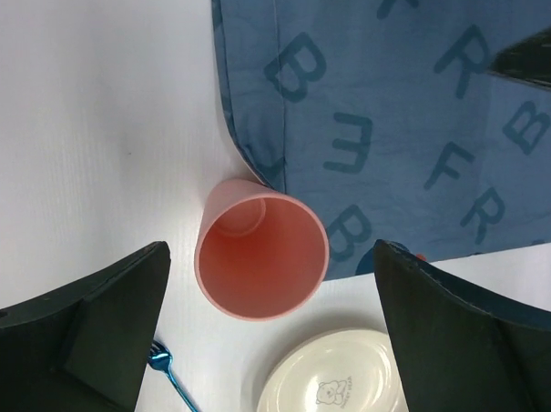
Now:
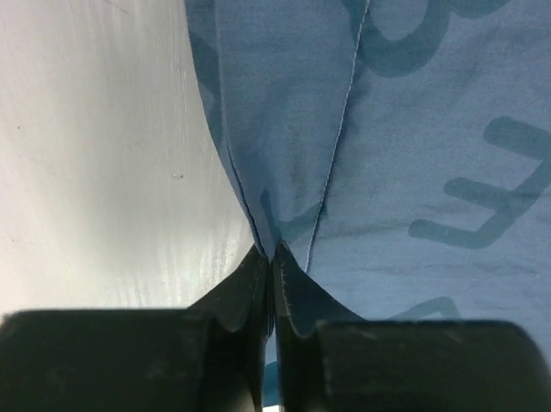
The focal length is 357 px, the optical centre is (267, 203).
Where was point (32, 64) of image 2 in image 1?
[71, 107]
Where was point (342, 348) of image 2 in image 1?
on the gripper
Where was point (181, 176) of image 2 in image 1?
[129, 153]
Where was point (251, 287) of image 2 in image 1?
on the gripper
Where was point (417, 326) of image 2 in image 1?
on the gripper
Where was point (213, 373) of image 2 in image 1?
on the gripper
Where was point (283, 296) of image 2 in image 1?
on the gripper
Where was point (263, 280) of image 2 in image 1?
on the gripper
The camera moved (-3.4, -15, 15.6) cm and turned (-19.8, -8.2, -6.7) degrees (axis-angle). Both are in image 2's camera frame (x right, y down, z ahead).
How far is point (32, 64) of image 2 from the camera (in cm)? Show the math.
Same point in image 1: (71, 107)
Lens distortion: small
Without the rotation = (71, 107) rotated by (19.8, 8.2, 6.7) degrees = (126, -56)
Parallax in y = -56 - 64 = -120 px
Pixels from centre = -56 - 203 = -259 px
Depth = (focal length · move down - pixels from centre · move ahead) / parallax = (357 · (-15) - (-259) · 15.6) / (-120) = (-5355 - (-4040.4)) / (-120) = -1314.6 / (-120) = 11.0 cm
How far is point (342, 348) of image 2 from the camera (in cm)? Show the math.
Same point in image 1: it moves with the camera, so can't triangulate
Estimated depth ≈ 3.2 cm
